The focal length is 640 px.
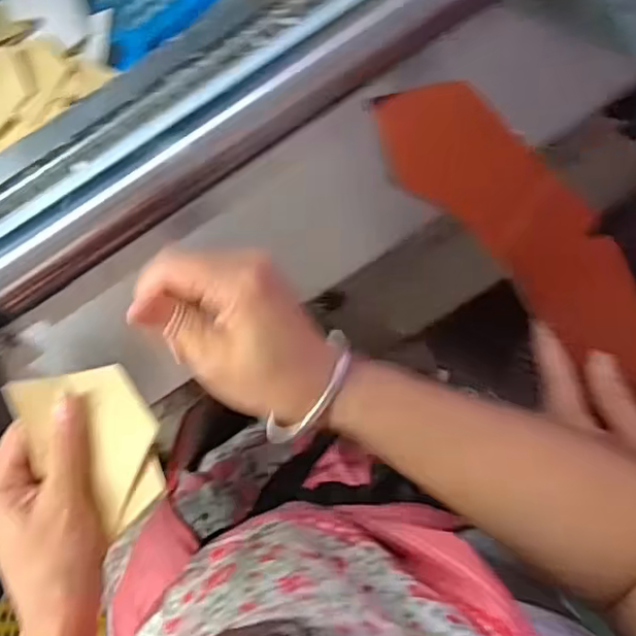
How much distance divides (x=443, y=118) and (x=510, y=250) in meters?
0.10

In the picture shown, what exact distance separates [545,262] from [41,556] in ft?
1.18

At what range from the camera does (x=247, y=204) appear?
434 mm

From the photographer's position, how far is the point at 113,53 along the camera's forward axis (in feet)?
1.66

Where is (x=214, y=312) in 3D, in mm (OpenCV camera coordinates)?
(-51, -4, 305)

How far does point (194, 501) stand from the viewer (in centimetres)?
46.4

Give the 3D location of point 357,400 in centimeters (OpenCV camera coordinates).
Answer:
(1.5, 3.8, 32.7)

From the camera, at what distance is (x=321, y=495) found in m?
0.44

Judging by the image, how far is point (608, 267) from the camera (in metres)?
0.48

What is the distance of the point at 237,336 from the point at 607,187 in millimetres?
554

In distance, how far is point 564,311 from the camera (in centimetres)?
47.1

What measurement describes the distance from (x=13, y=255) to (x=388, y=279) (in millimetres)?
370

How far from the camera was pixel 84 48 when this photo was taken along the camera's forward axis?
496mm

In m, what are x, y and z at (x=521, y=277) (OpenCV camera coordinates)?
(0.131, -0.031, 0.471)

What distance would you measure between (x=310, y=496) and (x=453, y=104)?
27.2cm

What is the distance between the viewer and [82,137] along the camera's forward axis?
42.3 cm

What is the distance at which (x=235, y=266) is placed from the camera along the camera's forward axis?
0.29 metres
